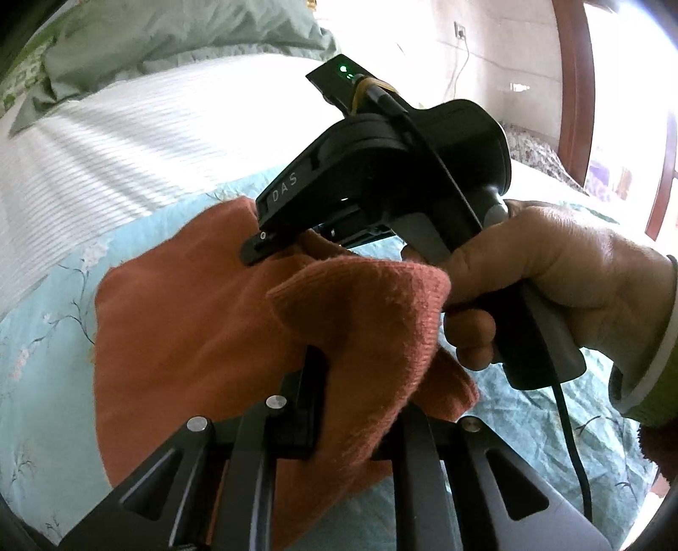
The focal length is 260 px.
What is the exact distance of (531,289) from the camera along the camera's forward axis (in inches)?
3.08

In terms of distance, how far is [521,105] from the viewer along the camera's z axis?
1012 mm

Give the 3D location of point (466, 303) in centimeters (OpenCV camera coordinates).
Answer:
(5.3, 0.7, 9.5)

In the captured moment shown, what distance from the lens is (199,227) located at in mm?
212

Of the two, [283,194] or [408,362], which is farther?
[283,194]

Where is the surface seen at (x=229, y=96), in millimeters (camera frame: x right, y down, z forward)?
(-183, -328, 344)

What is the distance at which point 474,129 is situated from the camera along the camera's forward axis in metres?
0.075

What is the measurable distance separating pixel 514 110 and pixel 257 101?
163.2cm

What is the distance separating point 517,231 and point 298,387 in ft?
0.303

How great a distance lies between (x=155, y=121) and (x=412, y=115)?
42.3 cm

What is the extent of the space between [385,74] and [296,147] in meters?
0.345

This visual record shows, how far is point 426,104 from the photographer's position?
27.01 inches

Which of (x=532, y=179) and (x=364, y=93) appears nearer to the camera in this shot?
(x=364, y=93)

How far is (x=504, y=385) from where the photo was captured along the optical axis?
138mm

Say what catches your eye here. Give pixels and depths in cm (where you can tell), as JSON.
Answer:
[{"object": "green quilt", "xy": [169, 33]}, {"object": "teal floral bedspread", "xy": [46, 338]}, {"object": "white striped sheet", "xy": [148, 127], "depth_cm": 28.4}, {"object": "orange knit garment", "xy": [182, 338], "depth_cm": 14.3}]

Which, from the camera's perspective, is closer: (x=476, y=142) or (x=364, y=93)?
(x=476, y=142)

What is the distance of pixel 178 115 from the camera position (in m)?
0.307

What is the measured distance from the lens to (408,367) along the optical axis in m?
0.061
